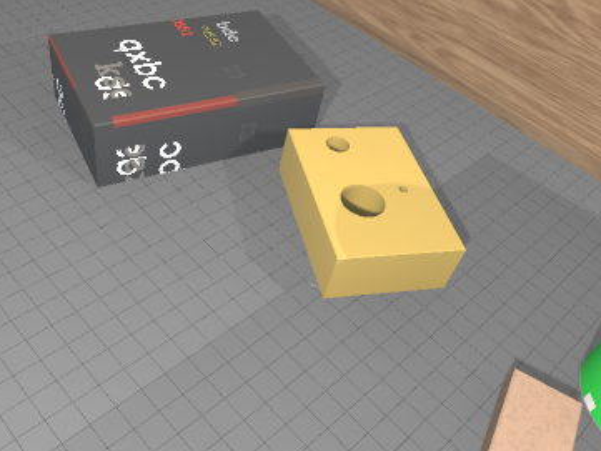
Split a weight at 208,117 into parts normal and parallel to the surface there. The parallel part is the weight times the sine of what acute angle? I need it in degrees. 90
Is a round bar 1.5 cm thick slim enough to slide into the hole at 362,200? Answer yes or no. yes
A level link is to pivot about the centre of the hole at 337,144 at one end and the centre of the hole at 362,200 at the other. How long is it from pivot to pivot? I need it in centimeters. 4.2
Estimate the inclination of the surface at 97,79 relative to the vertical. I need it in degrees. 90
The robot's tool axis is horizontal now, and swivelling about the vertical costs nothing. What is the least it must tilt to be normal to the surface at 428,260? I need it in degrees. 1
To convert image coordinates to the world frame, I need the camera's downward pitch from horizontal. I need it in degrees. 45
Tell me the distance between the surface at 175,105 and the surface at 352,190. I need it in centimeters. 9.9
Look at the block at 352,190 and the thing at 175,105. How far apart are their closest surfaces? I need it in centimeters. 1.6
